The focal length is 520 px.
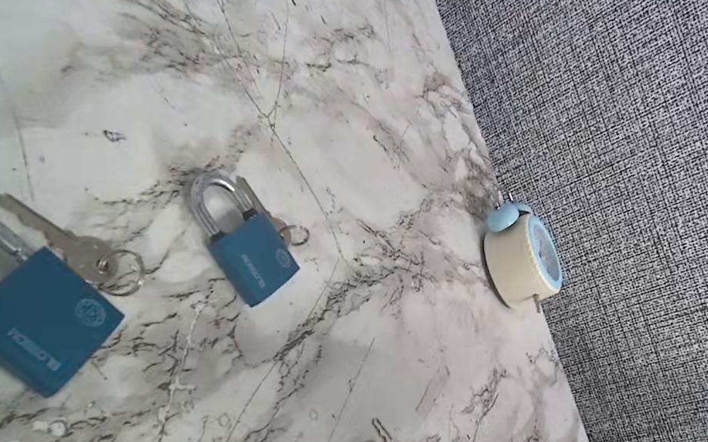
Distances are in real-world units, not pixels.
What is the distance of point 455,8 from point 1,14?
0.557 metres

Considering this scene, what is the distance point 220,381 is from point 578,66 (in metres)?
0.552

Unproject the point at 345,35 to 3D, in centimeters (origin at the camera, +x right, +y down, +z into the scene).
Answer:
(-0.1, -13.5, 45.3)

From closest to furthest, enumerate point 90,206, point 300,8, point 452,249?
point 90,206
point 300,8
point 452,249

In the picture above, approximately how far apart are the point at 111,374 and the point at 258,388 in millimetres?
67

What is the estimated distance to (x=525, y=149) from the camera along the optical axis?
0.661 m

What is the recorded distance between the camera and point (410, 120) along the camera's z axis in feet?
1.604

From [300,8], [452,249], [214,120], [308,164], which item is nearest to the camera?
[214,120]

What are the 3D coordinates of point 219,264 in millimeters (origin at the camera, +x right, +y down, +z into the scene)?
(-62, 22, 272)

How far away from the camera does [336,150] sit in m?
0.386

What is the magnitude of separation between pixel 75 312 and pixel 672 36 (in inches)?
24.17

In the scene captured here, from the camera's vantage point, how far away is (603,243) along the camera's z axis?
61.0 cm

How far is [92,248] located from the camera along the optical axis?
233 mm

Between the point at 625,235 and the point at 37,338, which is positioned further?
the point at 625,235

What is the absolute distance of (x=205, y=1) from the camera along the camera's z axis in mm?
341

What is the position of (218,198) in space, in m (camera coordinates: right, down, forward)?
(-0.066, -0.008, 0.291)

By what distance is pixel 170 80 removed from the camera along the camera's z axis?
0.979 ft

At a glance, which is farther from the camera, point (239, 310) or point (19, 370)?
point (239, 310)

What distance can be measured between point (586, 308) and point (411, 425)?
39.3cm

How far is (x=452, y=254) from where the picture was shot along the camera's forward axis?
0.465 m

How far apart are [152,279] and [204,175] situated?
0.057m

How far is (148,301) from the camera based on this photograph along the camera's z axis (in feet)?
0.789
